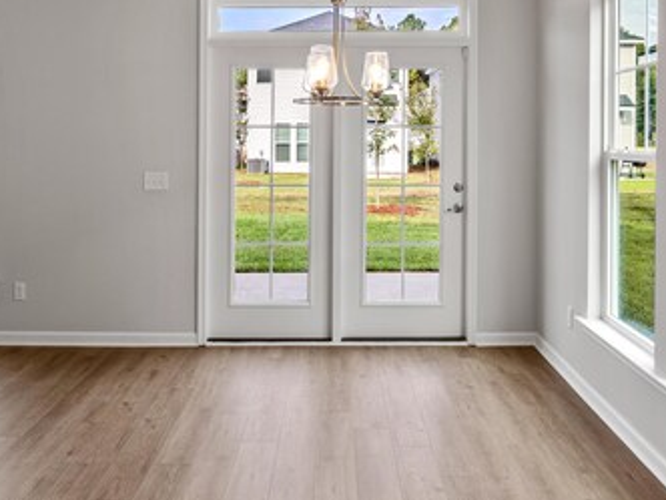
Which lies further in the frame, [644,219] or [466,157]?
[466,157]

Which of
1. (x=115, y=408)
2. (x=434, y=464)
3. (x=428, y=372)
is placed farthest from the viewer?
(x=428, y=372)

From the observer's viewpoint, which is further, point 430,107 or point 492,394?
point 430,107

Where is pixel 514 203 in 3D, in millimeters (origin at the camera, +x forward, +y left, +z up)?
(6796, -1253, 320)

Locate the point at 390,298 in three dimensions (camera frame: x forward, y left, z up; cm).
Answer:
(688, -40, -34)

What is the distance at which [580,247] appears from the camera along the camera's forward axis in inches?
220

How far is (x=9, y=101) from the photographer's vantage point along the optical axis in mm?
6515

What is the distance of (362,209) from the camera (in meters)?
6.81

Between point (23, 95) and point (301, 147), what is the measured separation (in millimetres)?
1988

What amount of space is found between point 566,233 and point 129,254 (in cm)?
292

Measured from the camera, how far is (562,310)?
19.8 ft

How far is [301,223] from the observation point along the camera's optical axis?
22.3 feet

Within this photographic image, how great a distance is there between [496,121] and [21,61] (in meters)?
3.34

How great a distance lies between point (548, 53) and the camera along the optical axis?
6.43 meters

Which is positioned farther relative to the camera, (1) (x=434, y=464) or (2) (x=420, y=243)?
(2) (x=420, y=243)

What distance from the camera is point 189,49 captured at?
658 cm

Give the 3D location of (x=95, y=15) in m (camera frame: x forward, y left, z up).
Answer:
(6.54, 1.65, 1.63)

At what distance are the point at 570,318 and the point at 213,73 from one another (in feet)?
9.55

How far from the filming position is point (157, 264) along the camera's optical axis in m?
6.65

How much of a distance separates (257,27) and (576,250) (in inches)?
106

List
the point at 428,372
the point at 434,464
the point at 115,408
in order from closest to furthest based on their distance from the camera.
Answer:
the point at 434,464 → the point at 115,408 → the point at 428,372

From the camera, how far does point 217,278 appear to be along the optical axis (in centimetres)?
674

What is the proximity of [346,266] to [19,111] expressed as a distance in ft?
8.33
